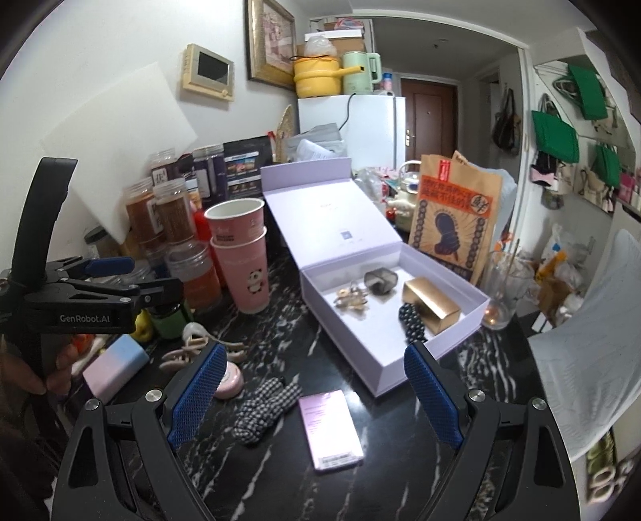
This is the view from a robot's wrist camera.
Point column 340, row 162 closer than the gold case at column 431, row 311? Nope.
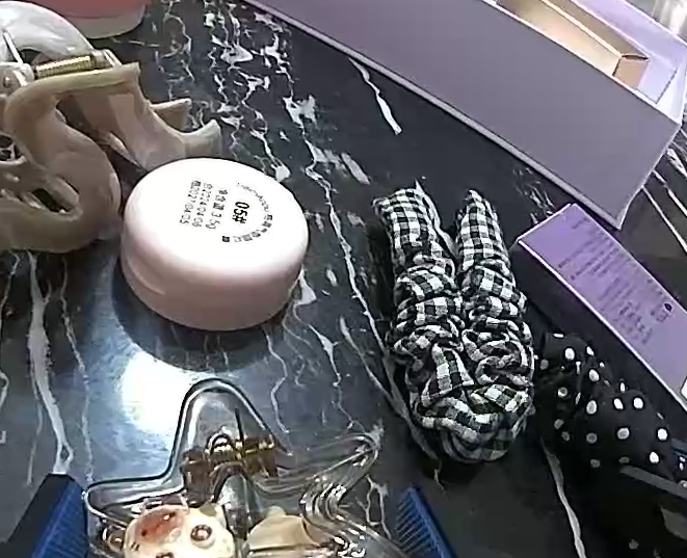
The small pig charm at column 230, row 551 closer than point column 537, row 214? Yep.
